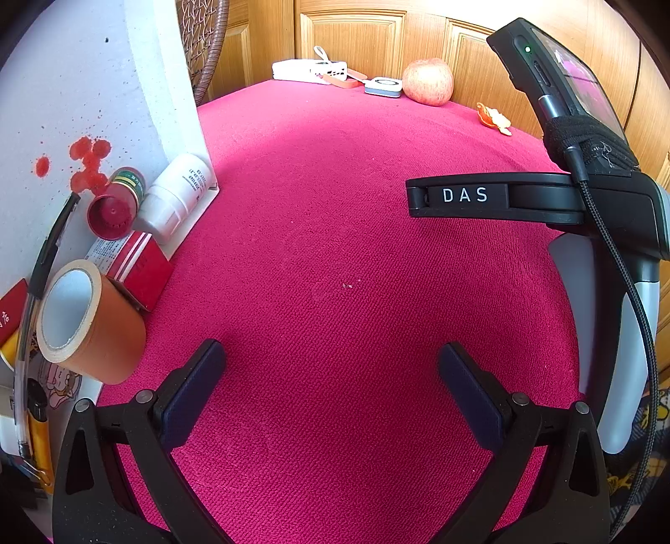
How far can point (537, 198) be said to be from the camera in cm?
6.9

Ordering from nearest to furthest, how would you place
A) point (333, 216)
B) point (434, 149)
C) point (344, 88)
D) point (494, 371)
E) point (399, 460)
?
point (399, 460), point (494, 371), point (333, 216), point (434, 149), point (344, 88)

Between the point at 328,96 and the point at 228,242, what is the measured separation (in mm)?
312

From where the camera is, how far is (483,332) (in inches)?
4.65

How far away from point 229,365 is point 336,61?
1.758ft

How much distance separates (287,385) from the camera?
0.344 feet

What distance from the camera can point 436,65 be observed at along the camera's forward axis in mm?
263

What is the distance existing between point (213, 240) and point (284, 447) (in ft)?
0.42

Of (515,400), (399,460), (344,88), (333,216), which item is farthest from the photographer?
(344,88)

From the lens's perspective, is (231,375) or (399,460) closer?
(399,460)

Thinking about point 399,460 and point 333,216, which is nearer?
point 399,460

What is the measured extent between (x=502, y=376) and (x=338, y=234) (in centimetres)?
12.5

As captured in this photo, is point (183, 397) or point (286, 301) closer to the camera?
point (183, 397)

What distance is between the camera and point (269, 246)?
5.94 inches

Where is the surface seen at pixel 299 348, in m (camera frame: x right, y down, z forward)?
(-0.015, 0.034, 0.115)

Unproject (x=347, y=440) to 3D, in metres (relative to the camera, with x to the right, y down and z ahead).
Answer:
(0.007, 0.069, 0.091)

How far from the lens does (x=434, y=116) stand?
289 millimetres

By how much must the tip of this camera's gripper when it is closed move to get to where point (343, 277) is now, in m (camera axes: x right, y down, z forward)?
(0.006, -0.033, 0.008)

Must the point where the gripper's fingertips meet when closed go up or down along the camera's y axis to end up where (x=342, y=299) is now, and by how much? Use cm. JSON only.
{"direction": "up", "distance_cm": 2.2}

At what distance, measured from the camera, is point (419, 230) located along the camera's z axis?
159 mm

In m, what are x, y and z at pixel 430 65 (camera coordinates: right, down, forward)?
(0.147, -0.309, 0.267)

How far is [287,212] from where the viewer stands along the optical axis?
0.17m

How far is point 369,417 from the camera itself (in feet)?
0.32

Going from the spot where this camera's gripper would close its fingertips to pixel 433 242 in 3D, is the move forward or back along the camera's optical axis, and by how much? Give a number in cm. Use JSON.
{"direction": "forward", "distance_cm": 2.3}

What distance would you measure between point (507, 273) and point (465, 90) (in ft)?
1.28

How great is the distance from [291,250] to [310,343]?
0.06 metres

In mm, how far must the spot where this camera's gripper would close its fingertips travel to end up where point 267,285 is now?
45
